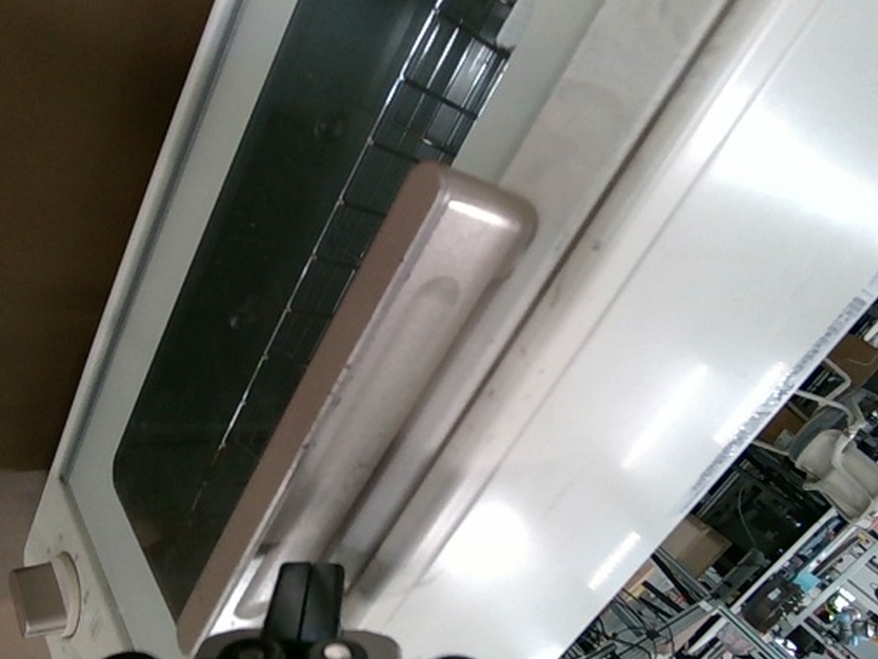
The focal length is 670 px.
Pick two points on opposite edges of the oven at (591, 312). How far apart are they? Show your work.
True size ≈ 29.1 cm
Endpoints: (109, 305), (856, 316)
Size in the image = √((856 − 109)² + (316 − 305)²) = 747 px
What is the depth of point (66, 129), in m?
0.255
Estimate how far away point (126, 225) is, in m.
0.292
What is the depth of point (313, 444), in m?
0.140
